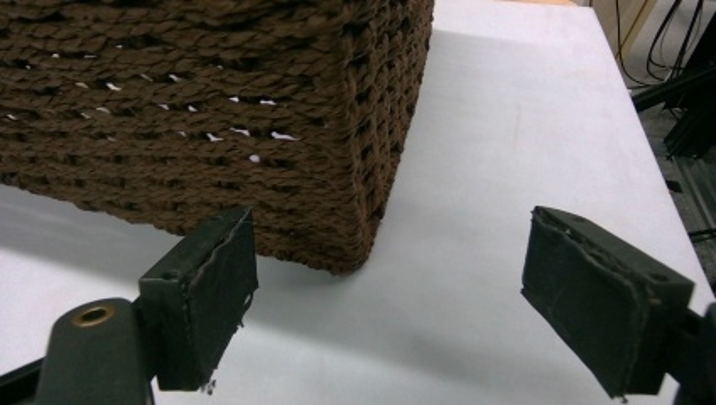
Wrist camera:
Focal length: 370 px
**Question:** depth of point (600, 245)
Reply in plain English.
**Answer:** Point (600, 245) lies at roughly 7.2 centimeters from the camera.

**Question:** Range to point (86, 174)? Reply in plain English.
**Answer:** Point (86, 174) sits 16.0 centimeters from the camera.

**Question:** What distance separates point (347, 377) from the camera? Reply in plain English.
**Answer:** In this image, the depth of point (347, 377) is roughly 12.5 centimeters.

